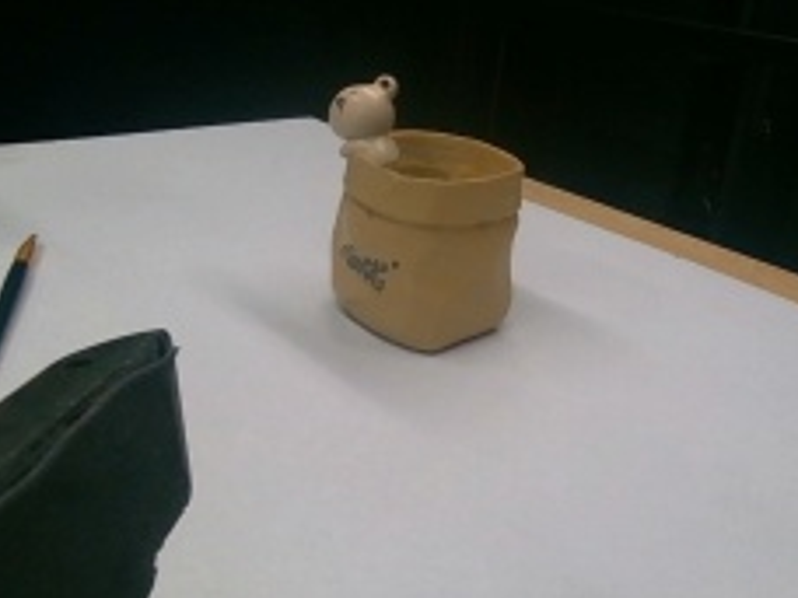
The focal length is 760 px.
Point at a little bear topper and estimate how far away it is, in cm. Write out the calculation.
Pixel: (358, 117)
Edges: (364, 85), (364, 159)
Size in pixels = 159 - 85 = 74 px
Actual size ≈ 3.0 cm
Distance from the camera = focal length * actual size / size in pixels = 760 * 3.0 / 74 = 30.8 cm
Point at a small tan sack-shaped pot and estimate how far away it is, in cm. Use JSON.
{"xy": [428, 215], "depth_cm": 29.9}
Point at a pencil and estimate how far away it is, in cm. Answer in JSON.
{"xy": [8, 295], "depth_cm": 33.0}
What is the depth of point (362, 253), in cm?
32.3
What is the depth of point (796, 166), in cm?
190.2
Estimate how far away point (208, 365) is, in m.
0.302
